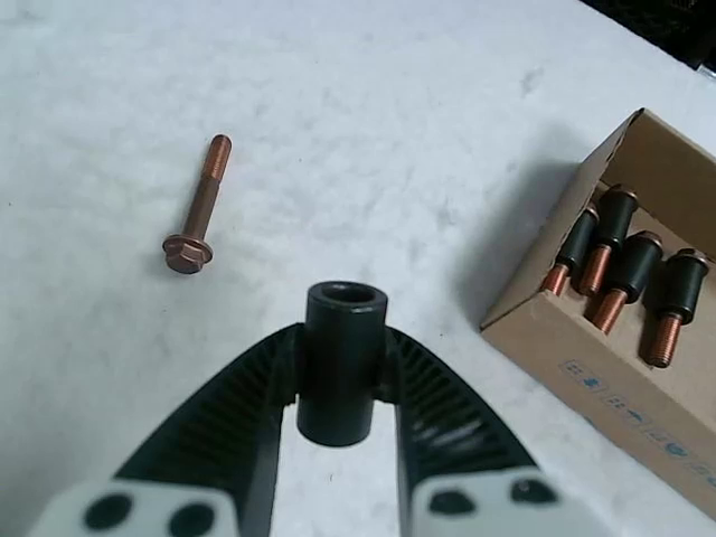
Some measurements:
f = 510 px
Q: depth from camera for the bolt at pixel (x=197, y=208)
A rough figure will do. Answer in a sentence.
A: The estimated depth of the bolt at pixel (x=197, y=208) from the camera is 23 centimeters.
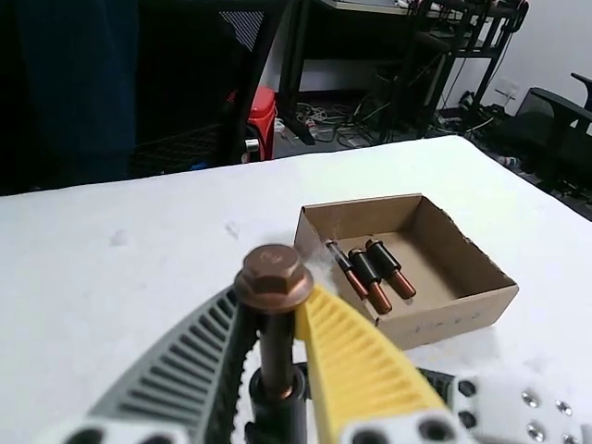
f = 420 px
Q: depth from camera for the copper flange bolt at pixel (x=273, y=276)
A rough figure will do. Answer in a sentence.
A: The estimated depth of the copper flange bolt at pixel (x=273, y=276) from the camera is 10 centimeters.
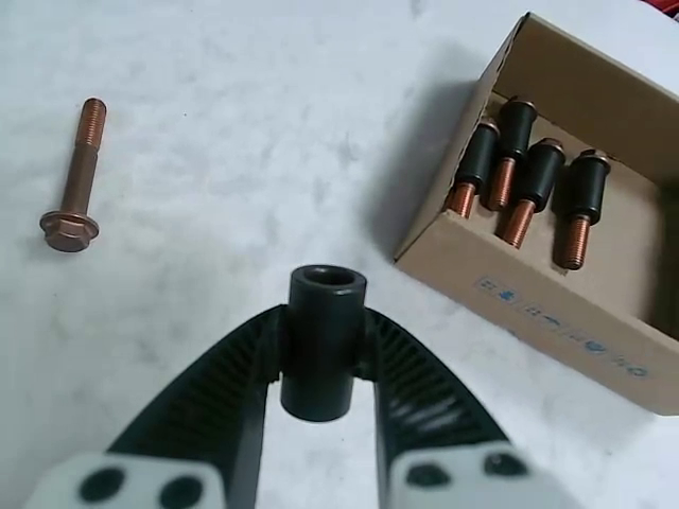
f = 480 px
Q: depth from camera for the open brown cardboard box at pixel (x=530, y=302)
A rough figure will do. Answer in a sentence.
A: The estimated depth of the open brown cardboard box at pixel (x=530, y=302) from the camera is 20 centimeters.
